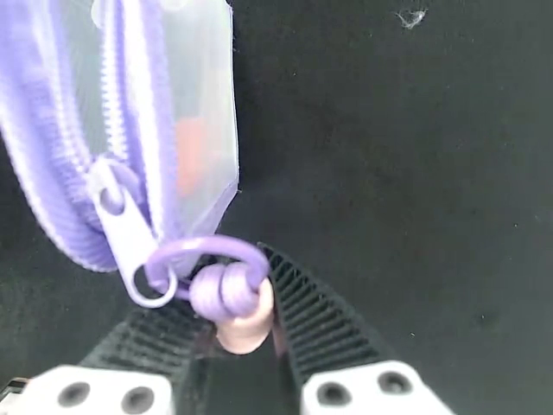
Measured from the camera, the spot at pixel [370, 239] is 306 mm away.
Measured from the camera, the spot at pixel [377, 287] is 309 mm away.
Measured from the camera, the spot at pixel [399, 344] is 317 mm away.
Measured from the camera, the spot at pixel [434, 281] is 320 mm away.
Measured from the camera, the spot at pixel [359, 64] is 295 mm away.
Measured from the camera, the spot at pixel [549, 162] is 334 mm away.
